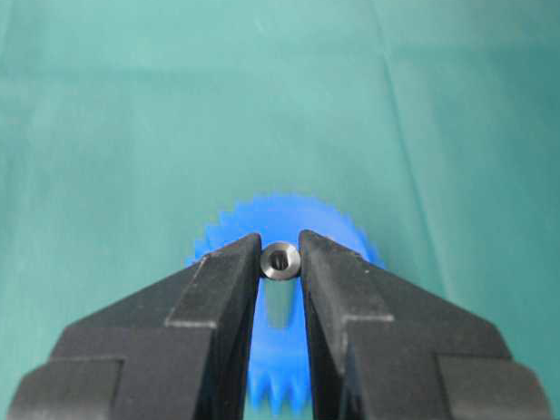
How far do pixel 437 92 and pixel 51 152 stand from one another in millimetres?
210

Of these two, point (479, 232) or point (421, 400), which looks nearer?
point (421, 400)

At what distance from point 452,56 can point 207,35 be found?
0.468 feet

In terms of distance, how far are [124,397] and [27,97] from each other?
0.288 meters

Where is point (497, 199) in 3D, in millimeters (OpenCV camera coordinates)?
(112, -6, 303)

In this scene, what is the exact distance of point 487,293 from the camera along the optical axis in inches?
11.11

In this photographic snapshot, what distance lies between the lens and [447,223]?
11.68 inches

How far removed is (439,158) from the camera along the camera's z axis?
0.311m

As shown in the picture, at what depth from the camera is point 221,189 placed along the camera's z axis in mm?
299

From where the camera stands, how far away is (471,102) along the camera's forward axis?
0.329 m

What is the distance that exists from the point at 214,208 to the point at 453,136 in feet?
0.437

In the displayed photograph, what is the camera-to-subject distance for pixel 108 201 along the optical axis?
0.292m

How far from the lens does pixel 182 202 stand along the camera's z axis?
0.294 metres

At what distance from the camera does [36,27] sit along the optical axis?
34.4cm

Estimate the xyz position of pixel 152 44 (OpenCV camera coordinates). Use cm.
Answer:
(-7.3, -9.5, 34.0)

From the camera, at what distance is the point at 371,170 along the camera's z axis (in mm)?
306

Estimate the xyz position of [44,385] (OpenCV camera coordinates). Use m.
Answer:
(-0.029, 0.022, 0.072)

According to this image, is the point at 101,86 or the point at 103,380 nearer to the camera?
the point at 103,380

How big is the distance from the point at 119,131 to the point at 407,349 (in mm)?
258

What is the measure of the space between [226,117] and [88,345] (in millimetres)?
247

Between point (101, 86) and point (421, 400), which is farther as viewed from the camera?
point (101, 86)
